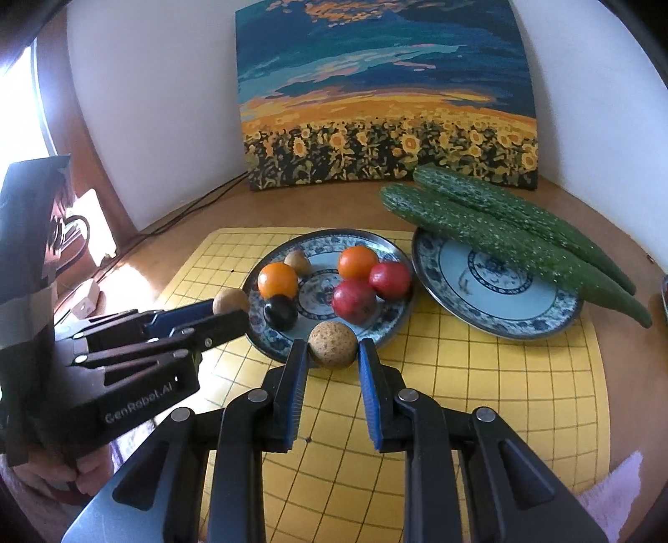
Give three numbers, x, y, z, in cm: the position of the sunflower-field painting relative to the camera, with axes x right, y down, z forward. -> [4.2, -28.4, 30.4]
